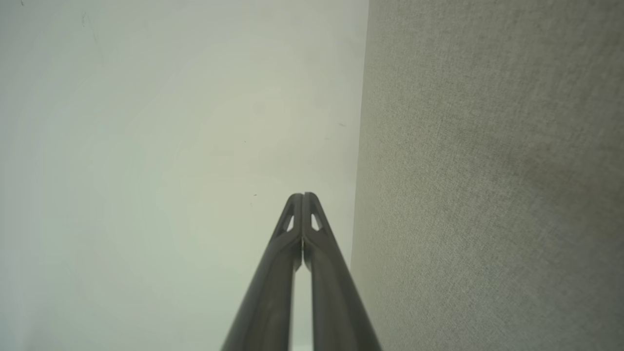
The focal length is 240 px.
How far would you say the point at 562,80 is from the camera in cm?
10.6

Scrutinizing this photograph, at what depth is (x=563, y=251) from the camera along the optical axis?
113mm

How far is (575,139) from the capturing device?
0.105 metres

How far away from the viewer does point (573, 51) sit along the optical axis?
0.101m

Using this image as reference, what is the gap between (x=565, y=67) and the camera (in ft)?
0.342

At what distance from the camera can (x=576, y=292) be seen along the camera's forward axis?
10.8cm
